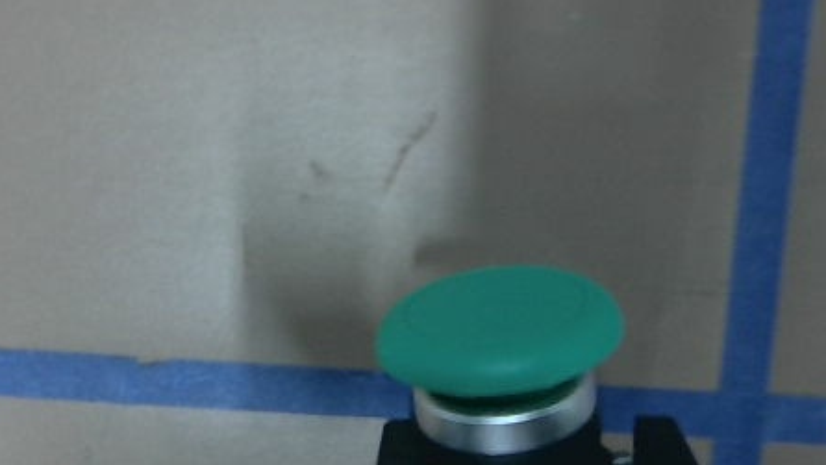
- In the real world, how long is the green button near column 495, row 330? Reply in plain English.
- Estimated 4.3 cm.
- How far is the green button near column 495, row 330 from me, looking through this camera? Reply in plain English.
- The green button near column 495, row 330 sits about 14.6 cm away.
